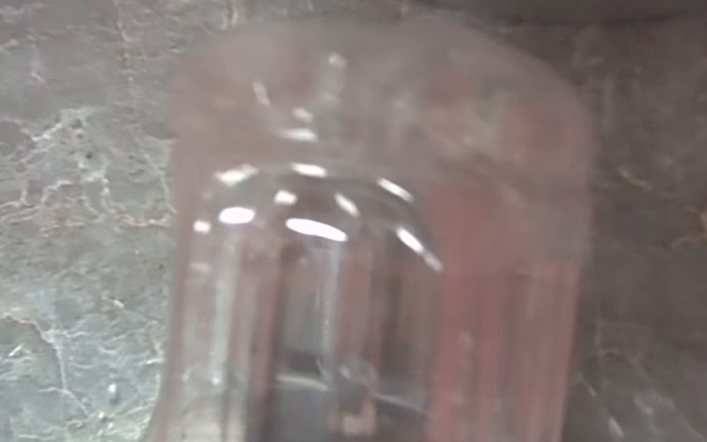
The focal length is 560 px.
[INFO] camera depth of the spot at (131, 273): 13 cm
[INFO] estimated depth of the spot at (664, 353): 12 cm
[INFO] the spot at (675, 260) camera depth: 12 cm
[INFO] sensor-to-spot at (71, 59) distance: 13 cm
